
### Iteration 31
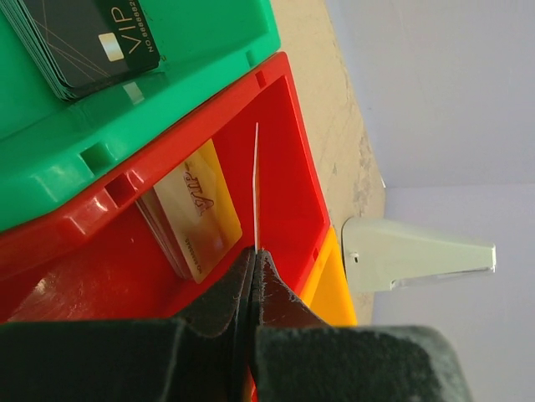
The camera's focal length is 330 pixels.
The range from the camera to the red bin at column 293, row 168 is 20 cm.
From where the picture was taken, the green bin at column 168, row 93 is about 10 cm away.
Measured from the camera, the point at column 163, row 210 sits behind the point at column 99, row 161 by 9 cm.
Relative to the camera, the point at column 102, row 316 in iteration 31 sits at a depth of 16 cm.

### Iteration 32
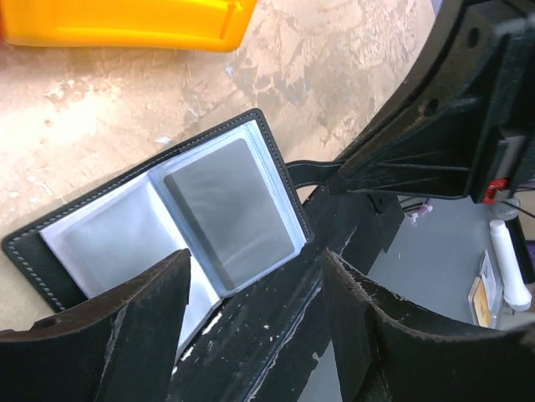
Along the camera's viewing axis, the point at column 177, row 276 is 13 cm out.
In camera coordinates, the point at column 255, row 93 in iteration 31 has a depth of 14 cm.
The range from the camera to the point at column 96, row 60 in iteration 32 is 17 cm.
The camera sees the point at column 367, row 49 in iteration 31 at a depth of 52 cm.
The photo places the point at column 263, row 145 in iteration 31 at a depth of 20 cm.
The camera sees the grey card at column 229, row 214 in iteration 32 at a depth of 19 cm.
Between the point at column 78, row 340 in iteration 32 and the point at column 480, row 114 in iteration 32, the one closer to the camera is the point at column 78, row 340 in iteration 32.
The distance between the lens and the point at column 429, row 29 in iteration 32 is 50 cm.
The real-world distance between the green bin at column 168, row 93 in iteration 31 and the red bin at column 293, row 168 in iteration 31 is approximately 11 cm.
